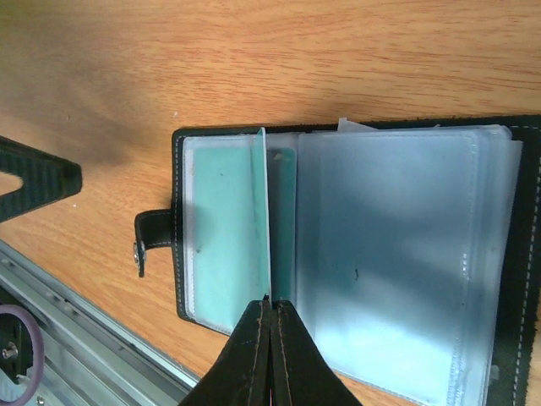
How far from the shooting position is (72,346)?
257mm

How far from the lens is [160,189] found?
0.618ft

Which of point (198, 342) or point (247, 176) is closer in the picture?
point (247, 176)

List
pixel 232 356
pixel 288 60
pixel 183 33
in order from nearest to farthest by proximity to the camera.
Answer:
pixel 232 356
pixel 288 60
pixel 183 33

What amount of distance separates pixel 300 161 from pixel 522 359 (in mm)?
99

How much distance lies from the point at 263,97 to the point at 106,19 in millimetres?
124

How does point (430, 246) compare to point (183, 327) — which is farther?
point (183, 327)

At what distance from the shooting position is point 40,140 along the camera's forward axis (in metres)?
0.25

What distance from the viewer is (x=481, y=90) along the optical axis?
0.350 feet

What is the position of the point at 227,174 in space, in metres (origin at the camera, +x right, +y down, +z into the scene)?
(-0.018, -0.012, 0.152)

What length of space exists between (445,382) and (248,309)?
78 mm

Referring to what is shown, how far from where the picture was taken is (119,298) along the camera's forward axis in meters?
0.22

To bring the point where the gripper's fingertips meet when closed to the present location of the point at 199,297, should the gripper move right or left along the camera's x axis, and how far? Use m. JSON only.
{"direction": "left", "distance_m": 0.036}

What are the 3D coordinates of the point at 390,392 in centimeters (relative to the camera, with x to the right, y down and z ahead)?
(4.5, 7.1, 12.2)

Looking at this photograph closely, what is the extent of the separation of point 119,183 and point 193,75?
86 millimetres

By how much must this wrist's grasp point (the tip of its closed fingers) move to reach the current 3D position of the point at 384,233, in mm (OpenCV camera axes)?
(40, -22, 22)

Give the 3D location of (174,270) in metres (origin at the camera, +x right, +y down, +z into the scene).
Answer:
(-0.052, 0.038, 0.183)

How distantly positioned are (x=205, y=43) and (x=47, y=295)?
0.26 metres

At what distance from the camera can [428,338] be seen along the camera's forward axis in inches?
4.42

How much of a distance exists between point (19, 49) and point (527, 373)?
355 millimetres

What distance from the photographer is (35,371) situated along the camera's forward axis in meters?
0.27

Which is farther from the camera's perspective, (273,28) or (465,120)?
(273,28)

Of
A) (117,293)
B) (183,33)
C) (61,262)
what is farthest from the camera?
(61,262)

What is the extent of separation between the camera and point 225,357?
0.201ft

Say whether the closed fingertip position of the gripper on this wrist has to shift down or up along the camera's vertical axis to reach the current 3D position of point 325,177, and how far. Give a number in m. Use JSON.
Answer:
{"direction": "up", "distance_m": 0.043}

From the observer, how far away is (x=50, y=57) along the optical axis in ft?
0.76

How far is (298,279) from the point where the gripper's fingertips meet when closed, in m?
0.04
